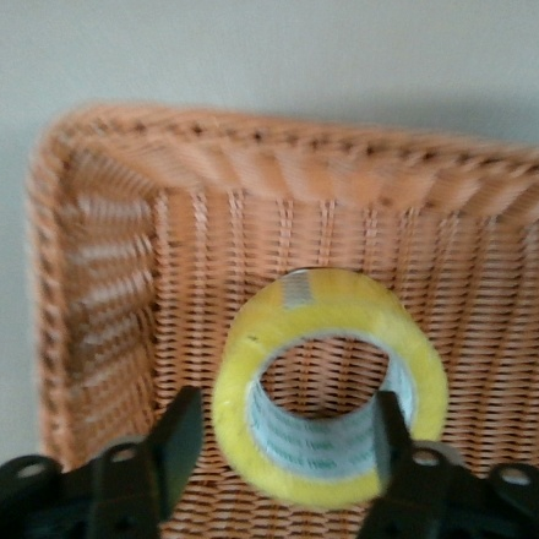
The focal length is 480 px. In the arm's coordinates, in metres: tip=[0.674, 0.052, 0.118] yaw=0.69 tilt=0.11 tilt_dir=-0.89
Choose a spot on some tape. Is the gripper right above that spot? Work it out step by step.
Tape: pixel (331, 332)
Going straight down, the gripper lands at: (299, 317)
Error right in the picture ≈ 0.016 m
Error up in the picture ≈ 0.015 m (as if seen from straight overhead; perspective puts the point's pixel below the landing spot)
Picture right, in the arm's axes = (cos(yaw), sin(yaw)) = (cos(0.69), sin(0.69)) = (0.771, 0.637)
Picture up, in the arm's axes = (-sin(yaw), cos(yaw)) = (-0.637, 0.771)
Move = error right × picture right + error up × picture up = 0.016 × (0.771, 0.637) + 0.015 × (-0.637, 0.771) = (0.003, 0.022) m
Target = tip + move = (0.674, 0.052) + (0.003, 0.022) = (0.677, 0.074) m
Length of the move = √(0.003² + 0.022²) = 0.022 m
Lined up (within 0.02 m)? 0.022 ≥ 0.02, so no
